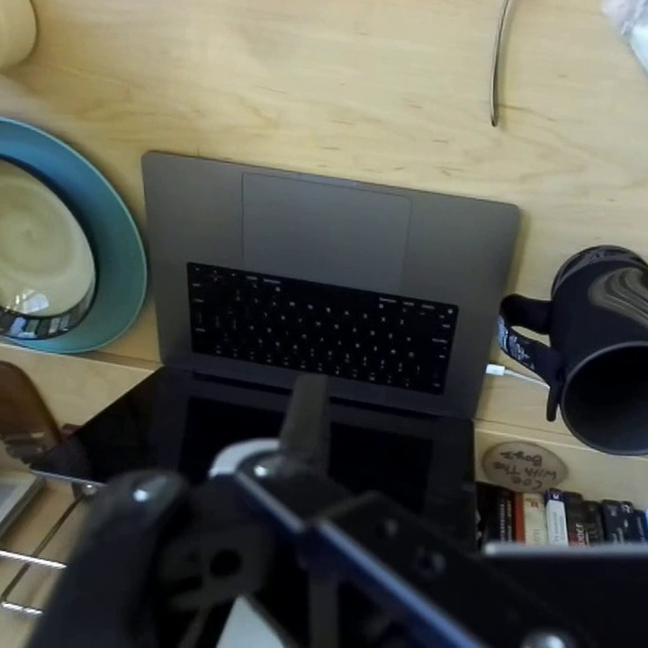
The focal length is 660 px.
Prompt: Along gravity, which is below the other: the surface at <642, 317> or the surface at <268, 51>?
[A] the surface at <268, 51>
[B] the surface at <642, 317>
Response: A

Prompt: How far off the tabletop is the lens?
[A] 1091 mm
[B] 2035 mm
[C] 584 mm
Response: C

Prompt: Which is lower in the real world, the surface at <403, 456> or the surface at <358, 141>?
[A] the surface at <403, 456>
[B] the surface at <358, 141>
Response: B

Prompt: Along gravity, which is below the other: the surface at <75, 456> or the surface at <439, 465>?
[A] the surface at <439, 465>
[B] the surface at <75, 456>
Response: A

